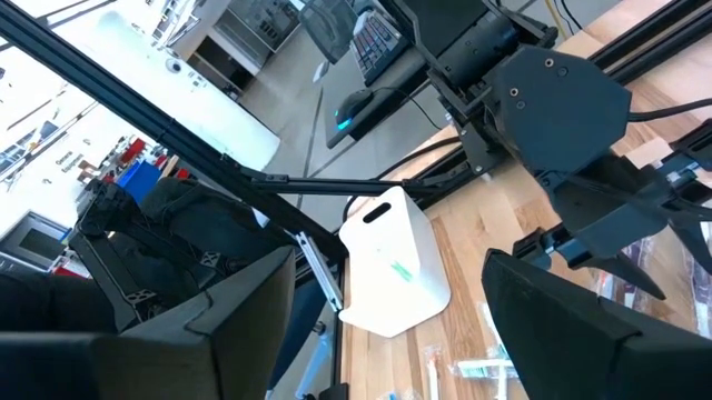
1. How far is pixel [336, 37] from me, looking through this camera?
2.89 meters
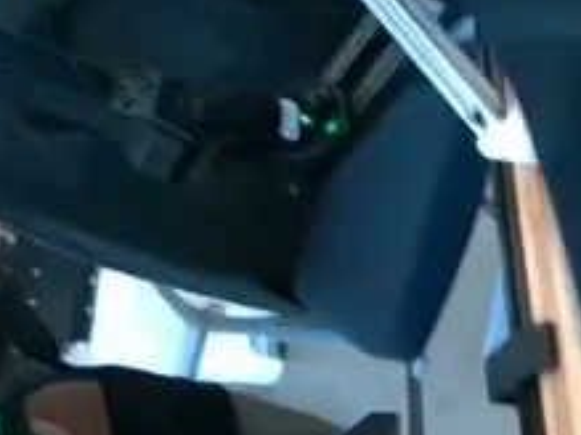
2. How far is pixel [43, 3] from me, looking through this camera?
1.41 meters
